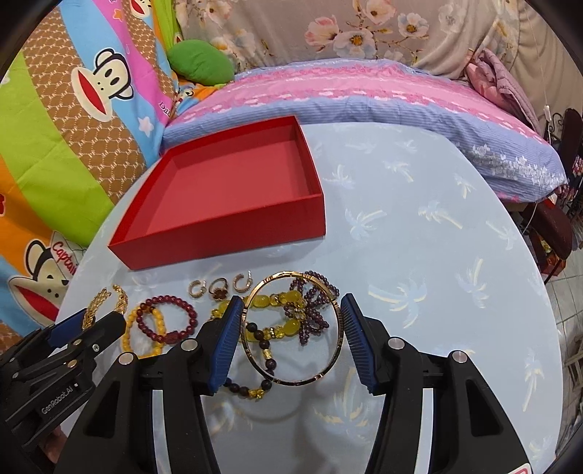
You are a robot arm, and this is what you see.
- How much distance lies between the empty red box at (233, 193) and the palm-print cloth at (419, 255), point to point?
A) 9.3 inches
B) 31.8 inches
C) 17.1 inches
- A
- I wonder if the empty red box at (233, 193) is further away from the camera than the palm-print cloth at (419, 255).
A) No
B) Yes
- B
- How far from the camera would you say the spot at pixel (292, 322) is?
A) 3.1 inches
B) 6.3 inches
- B
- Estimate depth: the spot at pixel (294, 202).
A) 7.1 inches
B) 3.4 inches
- A
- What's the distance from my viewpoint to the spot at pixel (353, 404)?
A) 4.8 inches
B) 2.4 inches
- A
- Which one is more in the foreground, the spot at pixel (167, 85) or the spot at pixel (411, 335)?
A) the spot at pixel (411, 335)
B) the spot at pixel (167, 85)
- A
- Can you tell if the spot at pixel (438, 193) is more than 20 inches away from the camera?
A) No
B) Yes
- A
